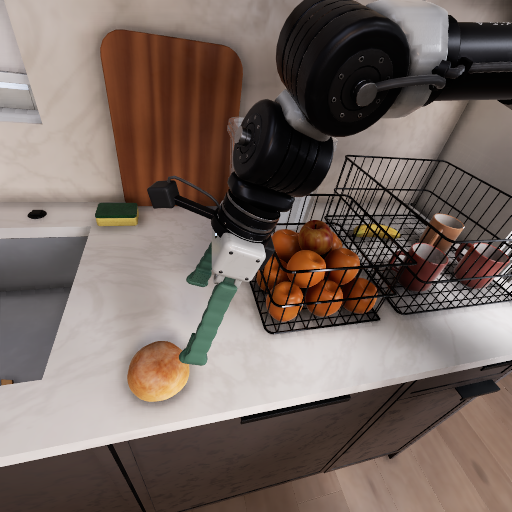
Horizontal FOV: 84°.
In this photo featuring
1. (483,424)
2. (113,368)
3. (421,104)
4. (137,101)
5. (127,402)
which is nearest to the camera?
(421,104)

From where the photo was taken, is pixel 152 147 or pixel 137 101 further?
pixel 152 147

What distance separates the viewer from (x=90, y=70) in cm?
61.0

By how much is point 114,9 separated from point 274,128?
58.6cm

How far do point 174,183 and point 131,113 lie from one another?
19.00 inches

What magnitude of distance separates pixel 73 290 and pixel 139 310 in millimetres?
139

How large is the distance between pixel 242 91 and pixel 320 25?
1.910ft

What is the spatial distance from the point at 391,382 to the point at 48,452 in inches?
20.98

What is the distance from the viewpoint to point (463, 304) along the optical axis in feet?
2.21

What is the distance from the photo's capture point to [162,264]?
2.100 feet

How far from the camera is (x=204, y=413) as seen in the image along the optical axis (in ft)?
1.35

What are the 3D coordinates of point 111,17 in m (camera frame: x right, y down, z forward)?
(-0.288, -0.475, 0.566)

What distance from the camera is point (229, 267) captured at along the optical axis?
29.3 centimetres

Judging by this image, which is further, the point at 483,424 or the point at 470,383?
the point at 483,424

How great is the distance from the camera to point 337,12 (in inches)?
7.34

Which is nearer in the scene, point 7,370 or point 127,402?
point 127,402

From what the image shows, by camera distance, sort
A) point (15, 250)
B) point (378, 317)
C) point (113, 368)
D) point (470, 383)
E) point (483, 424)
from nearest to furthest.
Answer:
point (113, 368)
point (378, 317)
point (15, 250)
point (470, 383)
point (483, 424)

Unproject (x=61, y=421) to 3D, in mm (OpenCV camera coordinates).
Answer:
(-261, 222, 380)

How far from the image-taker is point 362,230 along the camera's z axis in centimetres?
81.0

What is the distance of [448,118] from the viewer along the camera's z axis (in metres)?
0.90

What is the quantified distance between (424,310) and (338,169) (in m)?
0.50

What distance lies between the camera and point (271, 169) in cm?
24.4

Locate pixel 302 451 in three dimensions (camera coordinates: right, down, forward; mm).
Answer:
(129, 542, 787)
